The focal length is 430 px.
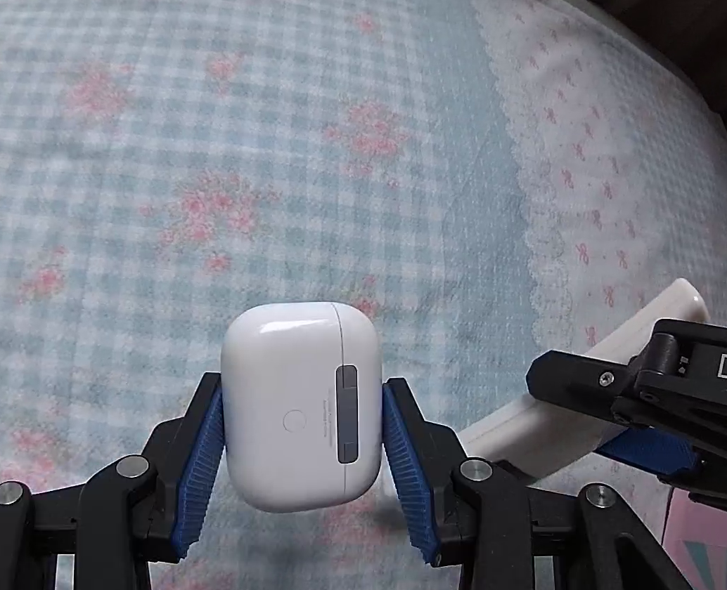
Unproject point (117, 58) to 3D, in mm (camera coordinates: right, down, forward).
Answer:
(-153, -153, 213)

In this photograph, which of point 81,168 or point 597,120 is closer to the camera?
point 81,168

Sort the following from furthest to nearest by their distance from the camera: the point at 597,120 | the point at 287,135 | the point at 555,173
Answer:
the point at 597,120 > the point at 555,173 > the point at 287,135

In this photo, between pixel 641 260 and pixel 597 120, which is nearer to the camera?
pixel 641 260

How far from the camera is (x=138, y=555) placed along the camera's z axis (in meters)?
0.052

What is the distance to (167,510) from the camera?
61 millimetres

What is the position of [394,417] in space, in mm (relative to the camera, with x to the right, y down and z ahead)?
(7, 28, 96)

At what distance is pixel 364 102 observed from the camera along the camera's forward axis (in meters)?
0.265

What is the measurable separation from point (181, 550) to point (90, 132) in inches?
9.12

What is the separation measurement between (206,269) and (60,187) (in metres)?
0.097

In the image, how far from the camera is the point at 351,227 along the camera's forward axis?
23.8cm

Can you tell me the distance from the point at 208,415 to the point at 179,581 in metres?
0.143

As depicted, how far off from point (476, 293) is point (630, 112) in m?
0.341

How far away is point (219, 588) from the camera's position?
0.167m

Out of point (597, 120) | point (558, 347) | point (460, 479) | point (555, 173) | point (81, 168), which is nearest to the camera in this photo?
point (460, 479)

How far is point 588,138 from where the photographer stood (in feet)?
1.120

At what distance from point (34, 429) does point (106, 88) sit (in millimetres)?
200

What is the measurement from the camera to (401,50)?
291mm

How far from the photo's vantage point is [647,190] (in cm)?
35.8

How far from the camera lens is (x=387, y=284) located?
0.236m

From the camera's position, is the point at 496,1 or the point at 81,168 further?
the point at 496,1

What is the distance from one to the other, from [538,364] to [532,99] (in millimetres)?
271

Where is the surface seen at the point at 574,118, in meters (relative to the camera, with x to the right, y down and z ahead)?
(0.201, -0.159, 0.343)
